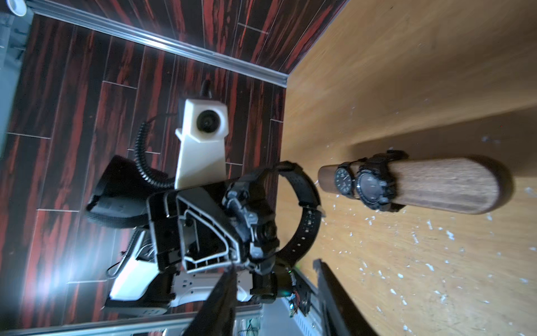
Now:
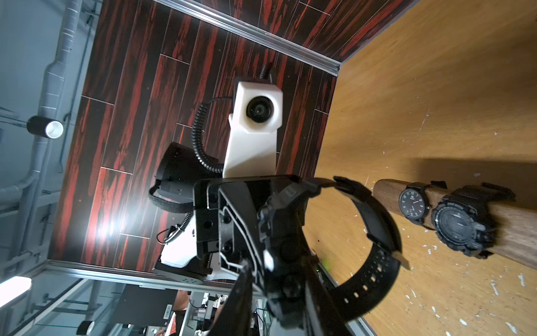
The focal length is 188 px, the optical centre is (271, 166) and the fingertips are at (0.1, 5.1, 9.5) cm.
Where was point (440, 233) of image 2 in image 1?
[362, 198]
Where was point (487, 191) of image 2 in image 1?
[387, 155]
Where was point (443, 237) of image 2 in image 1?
[364, 200]
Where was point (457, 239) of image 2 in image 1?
[373, 199]
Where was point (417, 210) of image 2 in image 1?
[347, 184]
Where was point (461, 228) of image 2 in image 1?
[374, 189]
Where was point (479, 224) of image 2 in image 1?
[382, 181]
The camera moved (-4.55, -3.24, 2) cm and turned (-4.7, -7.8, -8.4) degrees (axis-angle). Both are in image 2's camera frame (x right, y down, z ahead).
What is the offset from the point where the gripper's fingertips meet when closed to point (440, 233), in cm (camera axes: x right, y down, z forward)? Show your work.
In image 1: (362, 198)
Lens distortion: small
Corrected for the turn = (362, 198) rotated by (4.7, 7.8, 8.4) degrees = (389, 200)
Shift in x = 389 − 440 = -51 px
Pixels from centre = 389 − 271 = 118 px
Depth = (focal length × move right − pixels from centre × move ahead) ÷ shift = (188 × (-4.55) − 118 × 2) ÷ (-51) = (-855.4 − 236) ÷ (-51) = -1091.4 ÷ (-51) = 21.4 cm
Right of the camera ≈ 19.2 cm
Down from the camera ≈ 7.1 cm
Offset = (right, down, depth) − fingertips = (19.2, 7.1, 21.4) − (0.1, 5.1, 9.5) = (19.1, 2.0, 11.9) cm
Between the fingers? no
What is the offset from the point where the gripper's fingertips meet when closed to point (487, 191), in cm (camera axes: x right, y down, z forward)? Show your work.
In image 1: (387, 155)
Lens distortion: small
Corrected for the turn = (387, 155) rotated by (4.7, 7.8, 8.4) degrees = (428, 159)
Shift in x = 428 − 487 = -59 px
Pixels from centre = 428 − 271 = 157 px
Depth = (focal length × move right − pixels from centre × move ahead) ÷ shift = (188 × (-4.55) − 157 × 2) ÷ (-59) = (-855.4 − 314) ÷ (-59) = -1169.4 ÷ (-59) = 19.8 cm
Right of the camera ≈ 22.9 cm
Down from the camera ≈ 2.5 cm
Offset = (right, down, depth) − fingertips = (22.9, 2.5, 19.8) − (0.1, 5.1, 9.5) = (22.8, -2.6, 10.3) cm
Between the fingers? no
